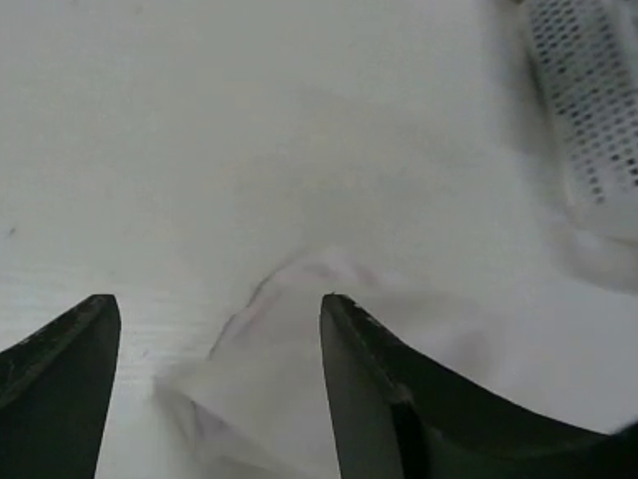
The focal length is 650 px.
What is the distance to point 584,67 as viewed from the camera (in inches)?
26.55

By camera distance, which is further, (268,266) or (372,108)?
(372,108)

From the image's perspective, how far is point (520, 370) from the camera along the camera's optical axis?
0.538 meters

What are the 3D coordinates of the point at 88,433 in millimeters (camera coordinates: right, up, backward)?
(-45, -38, -122)

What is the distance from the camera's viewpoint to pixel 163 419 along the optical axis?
31.9 centimetres

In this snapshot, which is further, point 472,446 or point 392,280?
point 392,280

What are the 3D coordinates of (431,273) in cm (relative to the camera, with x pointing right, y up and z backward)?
(8.3, -2.6, -50.3)

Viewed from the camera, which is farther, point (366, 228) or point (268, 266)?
point (366, 228)

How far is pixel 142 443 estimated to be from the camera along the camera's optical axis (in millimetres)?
308

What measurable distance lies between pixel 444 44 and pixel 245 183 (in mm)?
316

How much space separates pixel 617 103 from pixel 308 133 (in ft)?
1.105

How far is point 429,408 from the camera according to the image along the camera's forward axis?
0.271ft

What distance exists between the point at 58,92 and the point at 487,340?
36.3cm

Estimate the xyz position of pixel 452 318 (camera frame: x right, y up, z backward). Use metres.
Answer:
(0.099, -0.059, -0.502)

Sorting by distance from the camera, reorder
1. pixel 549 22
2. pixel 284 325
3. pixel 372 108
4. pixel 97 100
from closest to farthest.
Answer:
pixel 97 100 < pixel 284 325 < pixel 372 108 < pixel 549 22

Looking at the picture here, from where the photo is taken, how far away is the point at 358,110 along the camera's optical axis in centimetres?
50.9

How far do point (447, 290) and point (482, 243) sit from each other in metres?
0.074

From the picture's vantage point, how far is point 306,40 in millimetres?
496

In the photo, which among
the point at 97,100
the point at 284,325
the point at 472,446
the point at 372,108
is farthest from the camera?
the point at 372,108

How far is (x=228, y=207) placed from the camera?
39.2 cm

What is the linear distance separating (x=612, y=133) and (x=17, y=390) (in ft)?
2.140

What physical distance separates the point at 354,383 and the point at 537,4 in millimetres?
721

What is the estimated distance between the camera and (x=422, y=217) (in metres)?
0.518
